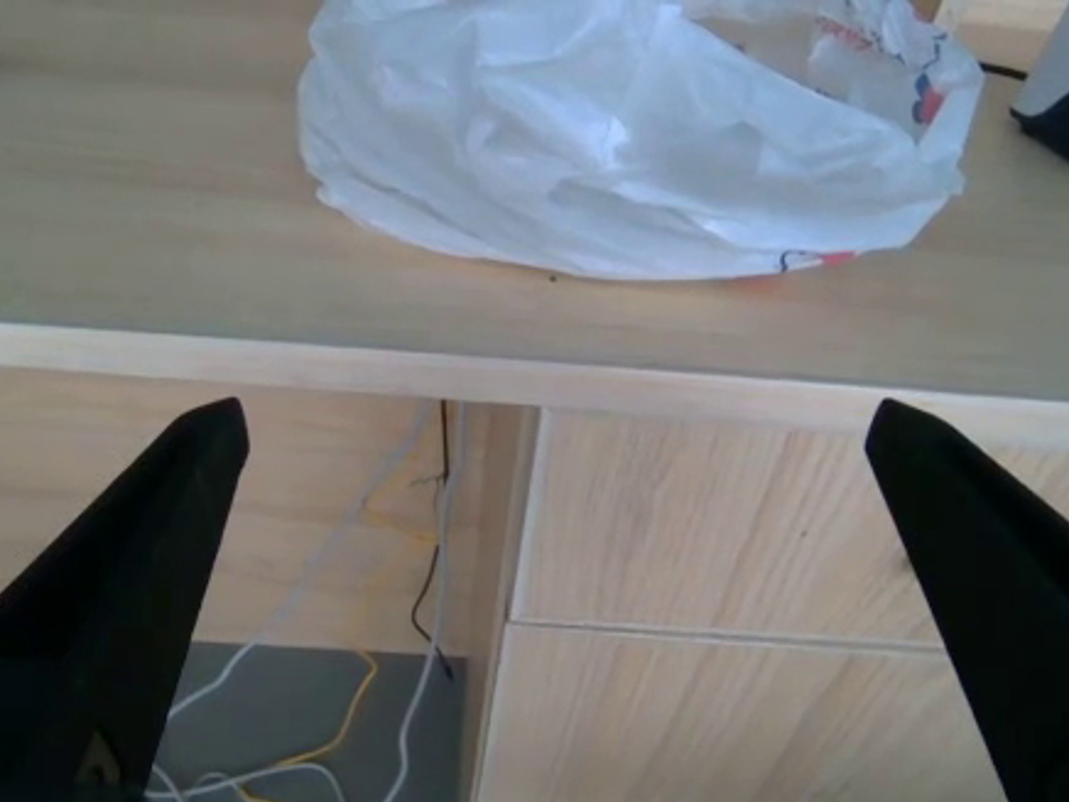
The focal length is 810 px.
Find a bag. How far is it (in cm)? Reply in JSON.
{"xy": [611, 138], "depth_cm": 23.1}
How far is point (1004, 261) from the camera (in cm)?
34.9
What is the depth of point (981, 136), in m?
0.452
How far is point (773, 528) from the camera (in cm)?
32.9
